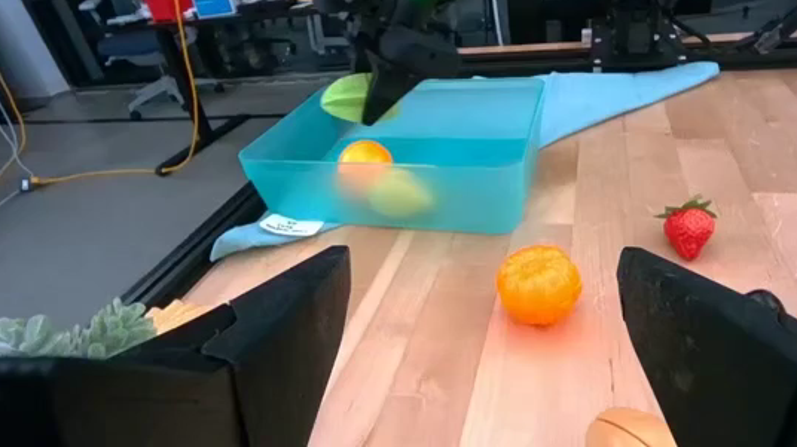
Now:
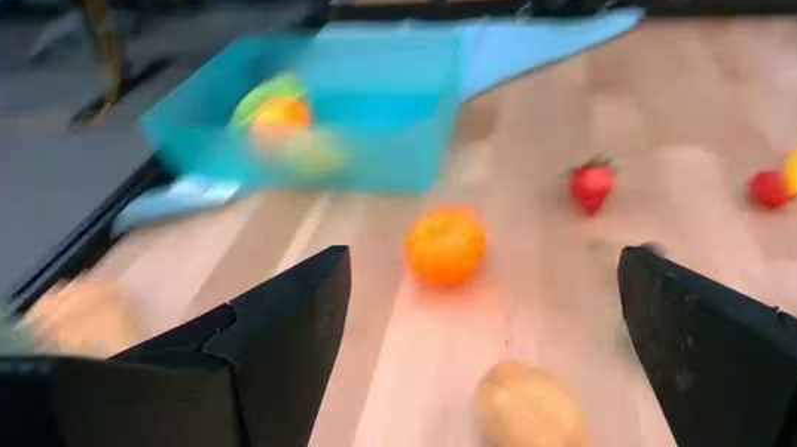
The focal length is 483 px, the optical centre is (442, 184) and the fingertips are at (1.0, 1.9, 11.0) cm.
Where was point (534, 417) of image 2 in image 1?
out of view
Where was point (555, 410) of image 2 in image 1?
out of view
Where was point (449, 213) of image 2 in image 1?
[539, 252]
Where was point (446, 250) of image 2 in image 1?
[538, 289]
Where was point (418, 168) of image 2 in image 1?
[503, 208]
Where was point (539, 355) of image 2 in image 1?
[647, 402]
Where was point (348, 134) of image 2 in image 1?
[430, 174]
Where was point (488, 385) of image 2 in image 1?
[602, 430]
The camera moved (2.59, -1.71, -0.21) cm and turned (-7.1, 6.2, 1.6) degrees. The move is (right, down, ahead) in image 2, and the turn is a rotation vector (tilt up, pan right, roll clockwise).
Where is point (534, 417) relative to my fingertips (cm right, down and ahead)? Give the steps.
Match in image 1: out of view, so can't triangulate
Estimated depth ≈ 20.5 cm
Right of the camera = (x - centre x) * depth / focal length = (534 - 442) * 20.5 / 483 = 3.9 cm
Down from the camera = (y - centre y) * depth / focal length = (417 - 184) * 20.5 / 483 = 9.9 cm
From the fingertips = (right, down, depth) - fingertips = (3.9, 9.9, 20.5) - (1.0, 1.9, 11.0) = (2.9, 8.0, 9.5) cm
Would the fingertips close on that exact spot? no
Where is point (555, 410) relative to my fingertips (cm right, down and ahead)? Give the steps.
Match in image 1: out of view, so can't triangulate
Estimated depth ≈ 20.5 cm
Right of the camera = (x - centre x) * depth / focal length = (555 - 442) * 20.5 / 483 = 4.8 cm
Down from the camera = (y - centre y) * depth / focal length = (410 - 184) * 20.5 / 483 = 9.6 cm
From the fingertips = (right, down, depth) - fingertips = (4.8, 9.6, 20.5) - (1.0, 1.9, 11.0) = (3.8, 7.7, 9.5) cm
Would the fingertips close on that exact spot? no
